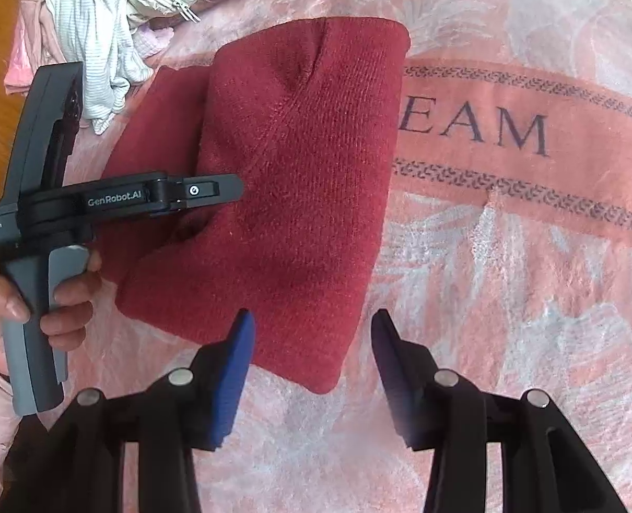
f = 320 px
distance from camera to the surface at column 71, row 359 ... 324 mm.
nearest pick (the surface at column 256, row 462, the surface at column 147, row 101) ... The surface at column 256, row 462.
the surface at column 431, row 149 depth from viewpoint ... 213 mm.
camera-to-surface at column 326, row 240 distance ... 183 mm.
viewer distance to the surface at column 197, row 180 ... 174 mm.
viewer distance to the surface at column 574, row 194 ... 165 mm.
